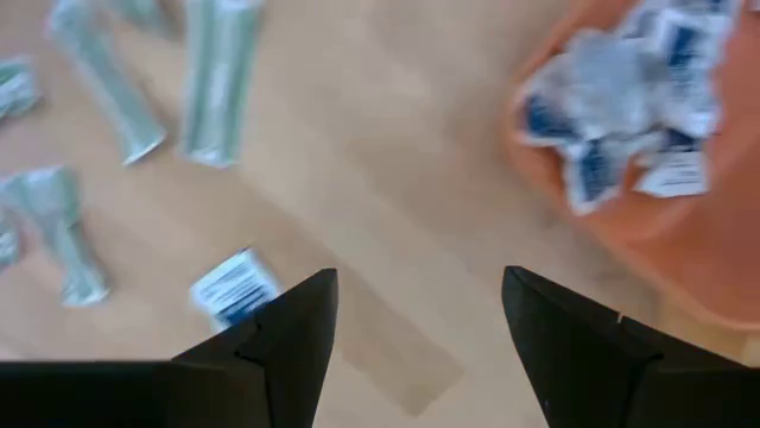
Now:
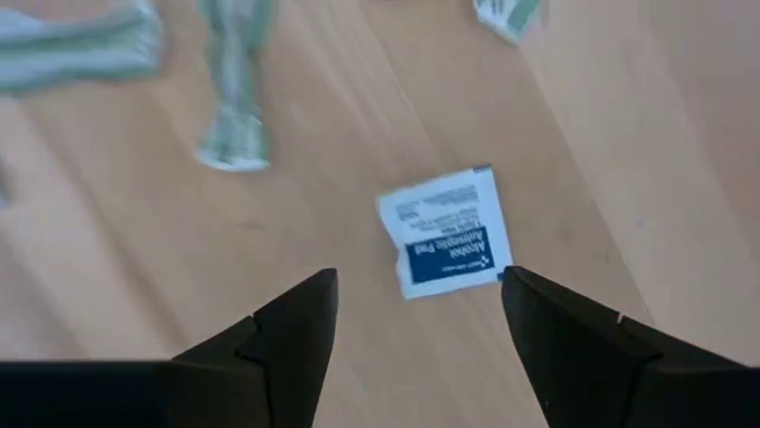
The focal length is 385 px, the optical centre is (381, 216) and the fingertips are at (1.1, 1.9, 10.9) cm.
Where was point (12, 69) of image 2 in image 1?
out of view
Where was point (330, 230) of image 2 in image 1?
[167, 318]
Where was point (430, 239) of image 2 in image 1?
[230, 304]
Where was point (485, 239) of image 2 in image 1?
[264, 294]
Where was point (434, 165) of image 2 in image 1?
[215, 257]
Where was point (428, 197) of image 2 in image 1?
[219, 278]
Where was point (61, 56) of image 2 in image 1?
out of view
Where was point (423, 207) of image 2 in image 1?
[218, 285]
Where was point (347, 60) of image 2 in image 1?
[134, 212]
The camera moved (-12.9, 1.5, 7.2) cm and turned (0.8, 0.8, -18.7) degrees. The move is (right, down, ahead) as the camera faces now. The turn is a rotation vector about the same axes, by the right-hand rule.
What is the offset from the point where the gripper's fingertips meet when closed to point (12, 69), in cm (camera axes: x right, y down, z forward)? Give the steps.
Match in image 1: out of view, so can't triangulate
Estimated depth: about 16.1 cm
Right of the camera: about -15.6 cm
Down from the camera: about -6.2 cm
From the fingertips = (right, down, depth) - fingertips = (-15.6, -6.2, 16.1) - (1.1, 1.9, 10.9) = (-16.7, -8.1, 5.2) cm
If I closed now, would that point be between the fingertips? no
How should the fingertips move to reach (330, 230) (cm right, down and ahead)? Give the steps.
Match in image 1: (167, 318)
Lens distortion: small
With the camera's turn undone = (167, 318) rotated by (-0.8, -0.8, 18.7) degrees = (137, 249)
Disparity in x = 137 - 330 = -193 px
Pixels from centre = 137 - 381 = -244 px
Depth = (focal length * move right - pixels from centre * move ahead) / disparity = (385 * (-12.9) - (-244) * 7.2) / (-193) = (-4966.5 - (-1756.8)) / (-193) = -3209.7 / (-193) = 16.6 cm
Right of the camera = (x - centre x) * depth / focal length = (330 - 381) * 16.6 / 385 = -2.2 cm
Down from the camera = (y - centre y) * depth / focal length = (230 - 216) * 16.6 / 385 = 0.6 cm
From the fingertips = (right, down, depth) - fingertips = (-2.2, 0.6, 16.6) - (1.1, 1.9, 10.9) = (-3.3, -1.3, 5.7) cm
If I closed now, would that point be between the fingertips? no
